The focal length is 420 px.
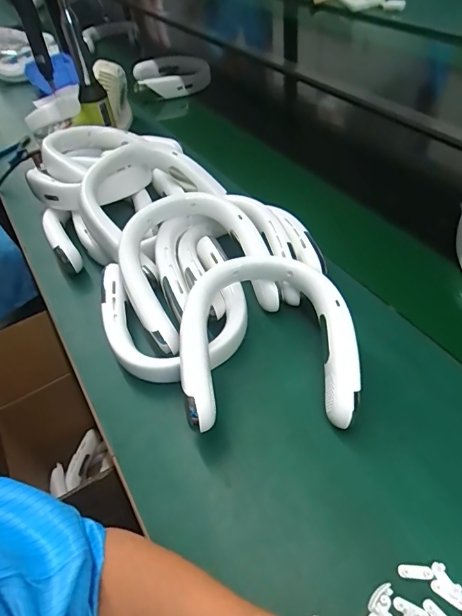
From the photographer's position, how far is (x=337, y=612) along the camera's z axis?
0.353 m

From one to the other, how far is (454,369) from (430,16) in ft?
4.885

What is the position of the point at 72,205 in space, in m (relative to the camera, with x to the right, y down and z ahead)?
(-0.257, -0.167, 0.688)

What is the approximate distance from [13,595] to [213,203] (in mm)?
476

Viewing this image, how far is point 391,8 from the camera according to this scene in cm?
145.8

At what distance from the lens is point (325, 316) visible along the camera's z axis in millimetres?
488

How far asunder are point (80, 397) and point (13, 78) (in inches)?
35.31

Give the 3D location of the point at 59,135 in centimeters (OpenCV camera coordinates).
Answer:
(-31.7, -31.9, 78.3)

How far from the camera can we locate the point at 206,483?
43.5cm

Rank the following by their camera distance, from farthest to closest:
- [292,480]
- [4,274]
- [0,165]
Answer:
[4,274], [0,165], [292,480]

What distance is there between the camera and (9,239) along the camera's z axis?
1119 mm

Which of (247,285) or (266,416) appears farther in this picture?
(247,285)

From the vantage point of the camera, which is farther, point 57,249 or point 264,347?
point 57,249

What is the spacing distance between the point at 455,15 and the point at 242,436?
1.631 meters

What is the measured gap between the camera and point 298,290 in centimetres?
54.6

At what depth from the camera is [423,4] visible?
1482 mm

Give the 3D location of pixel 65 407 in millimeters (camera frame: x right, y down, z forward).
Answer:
(-397, 237, 1013)

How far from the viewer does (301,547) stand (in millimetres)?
388

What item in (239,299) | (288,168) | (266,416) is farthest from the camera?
(288,168)

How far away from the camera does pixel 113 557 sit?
0.326m

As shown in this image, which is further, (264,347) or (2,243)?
(2,243)

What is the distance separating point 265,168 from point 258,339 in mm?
1062

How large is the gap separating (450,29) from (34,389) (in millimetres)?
1693
